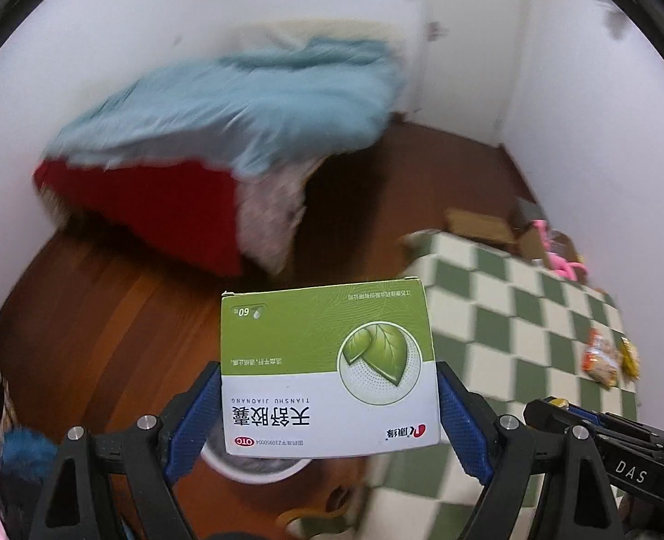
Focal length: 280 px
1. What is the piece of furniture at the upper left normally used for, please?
It is a bed, which is normally used for sleeping or resting.
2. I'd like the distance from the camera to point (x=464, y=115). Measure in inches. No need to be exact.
Point (x=464, y=115) lies at roughly 84 in from the camera.
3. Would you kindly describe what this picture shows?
A gripper holds a green and white medicine box upside down in a room with a wooden floor, a bed with a light blue cover, and a table with a green and white checkered top.
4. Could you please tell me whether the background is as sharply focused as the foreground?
No, the background looks soft and blurry, while the foreground is noticeably sharper.
